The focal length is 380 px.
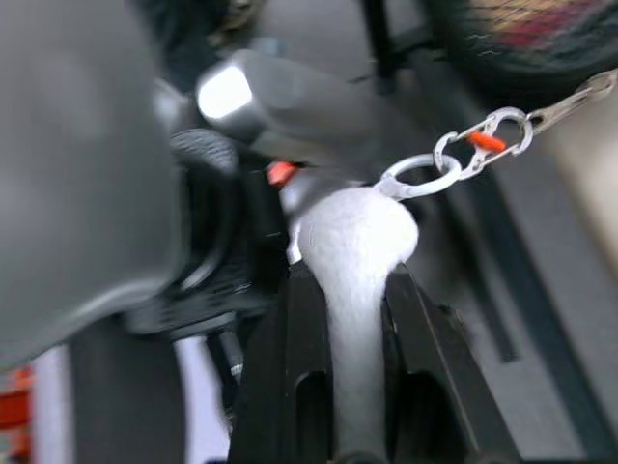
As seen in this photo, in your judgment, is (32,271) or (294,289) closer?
(294,289)

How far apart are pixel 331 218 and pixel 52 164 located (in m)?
0.074

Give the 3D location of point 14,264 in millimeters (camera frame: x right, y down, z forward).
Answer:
(-72, 8, 94)

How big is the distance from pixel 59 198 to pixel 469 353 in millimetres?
104

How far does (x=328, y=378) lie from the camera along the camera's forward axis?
62 mm

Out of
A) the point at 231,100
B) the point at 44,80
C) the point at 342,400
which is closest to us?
the point at 342,400

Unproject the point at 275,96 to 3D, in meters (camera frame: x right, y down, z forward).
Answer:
(-0.021, -0.101, 0.285)

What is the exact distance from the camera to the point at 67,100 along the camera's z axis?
0.324ft

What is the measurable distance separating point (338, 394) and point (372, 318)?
15mm

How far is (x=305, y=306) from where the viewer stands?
7.1 cm

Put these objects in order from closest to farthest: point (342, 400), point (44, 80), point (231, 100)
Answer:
point (342, 400), point (44, 80), point (231, 100)

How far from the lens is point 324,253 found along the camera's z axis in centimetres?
8.0

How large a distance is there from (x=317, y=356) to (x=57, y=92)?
92 millimetres

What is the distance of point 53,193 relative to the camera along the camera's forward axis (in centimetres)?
9.8

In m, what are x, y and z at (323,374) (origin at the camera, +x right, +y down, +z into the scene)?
(0.003, 0.023, 0.061)

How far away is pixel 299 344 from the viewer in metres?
0.065

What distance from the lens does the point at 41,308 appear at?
10.3cm

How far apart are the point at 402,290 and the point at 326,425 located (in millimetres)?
28

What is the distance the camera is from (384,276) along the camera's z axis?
0.077m

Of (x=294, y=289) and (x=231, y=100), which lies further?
(x=231, y=100)

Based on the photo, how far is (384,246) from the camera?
81 mm

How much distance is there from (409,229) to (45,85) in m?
0.096

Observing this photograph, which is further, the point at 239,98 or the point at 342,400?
the point at 239,98
